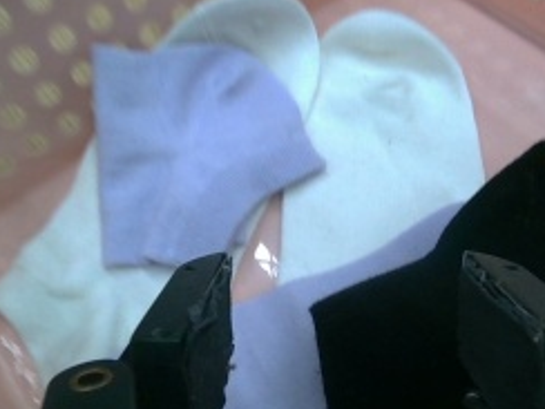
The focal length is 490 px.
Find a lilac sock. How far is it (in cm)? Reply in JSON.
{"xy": [204, 144], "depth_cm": 18.7}
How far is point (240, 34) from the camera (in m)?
0.203
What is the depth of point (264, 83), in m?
0.204
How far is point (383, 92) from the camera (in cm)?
20.8
